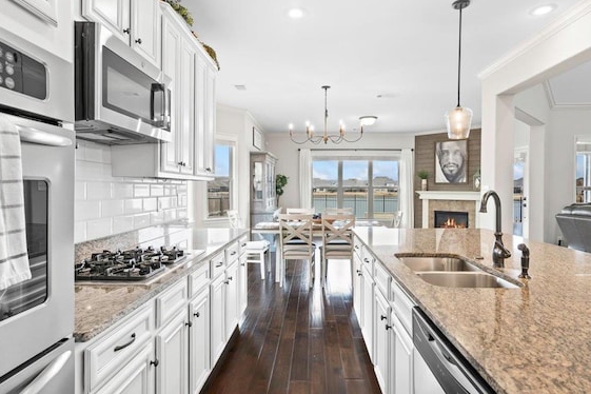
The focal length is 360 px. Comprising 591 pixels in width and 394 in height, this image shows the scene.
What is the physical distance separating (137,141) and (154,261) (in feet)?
2.45

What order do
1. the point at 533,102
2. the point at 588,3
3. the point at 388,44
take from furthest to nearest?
the point at 533,102 > the point at 388,44 > the point at 588,3

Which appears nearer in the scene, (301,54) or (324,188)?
(301,54)

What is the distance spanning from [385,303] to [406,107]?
4.76m

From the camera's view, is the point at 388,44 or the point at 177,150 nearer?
the point at 177,150

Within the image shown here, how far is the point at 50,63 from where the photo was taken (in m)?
0.87

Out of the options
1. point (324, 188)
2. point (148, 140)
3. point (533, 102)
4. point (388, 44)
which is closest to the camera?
point (148, 140)

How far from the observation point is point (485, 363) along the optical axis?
76 cm

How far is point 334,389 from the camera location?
2.25 meters

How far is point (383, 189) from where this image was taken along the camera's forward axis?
28.1ft

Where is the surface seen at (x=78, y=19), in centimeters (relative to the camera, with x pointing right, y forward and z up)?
(-87, 148, 71)

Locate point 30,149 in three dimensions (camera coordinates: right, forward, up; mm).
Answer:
(-567, 794, 102)

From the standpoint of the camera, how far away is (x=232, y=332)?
2.77 meters

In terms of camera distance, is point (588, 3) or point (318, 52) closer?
point (588, 3)

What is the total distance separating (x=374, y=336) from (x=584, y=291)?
1251 millimetres

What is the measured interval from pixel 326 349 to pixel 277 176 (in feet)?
18.6

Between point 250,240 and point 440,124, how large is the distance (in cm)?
449

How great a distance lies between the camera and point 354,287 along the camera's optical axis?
3517mm

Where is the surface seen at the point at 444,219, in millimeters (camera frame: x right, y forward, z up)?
(3314, 8011, -506)

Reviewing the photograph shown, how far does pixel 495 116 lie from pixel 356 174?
4.56 m

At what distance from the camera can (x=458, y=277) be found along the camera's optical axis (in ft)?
6.06

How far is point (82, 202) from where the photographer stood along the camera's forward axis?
1.87 m

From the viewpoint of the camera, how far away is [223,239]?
273 centimetres
